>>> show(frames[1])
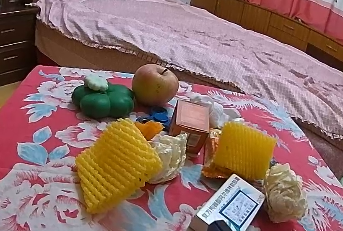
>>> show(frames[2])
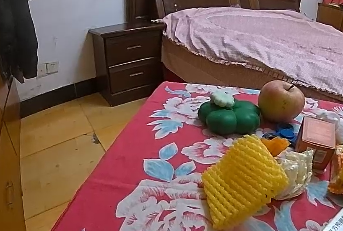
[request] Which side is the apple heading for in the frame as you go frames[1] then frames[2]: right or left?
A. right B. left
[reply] A
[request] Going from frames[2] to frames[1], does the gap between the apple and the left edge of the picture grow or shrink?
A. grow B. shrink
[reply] B
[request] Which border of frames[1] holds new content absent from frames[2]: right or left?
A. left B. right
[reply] B
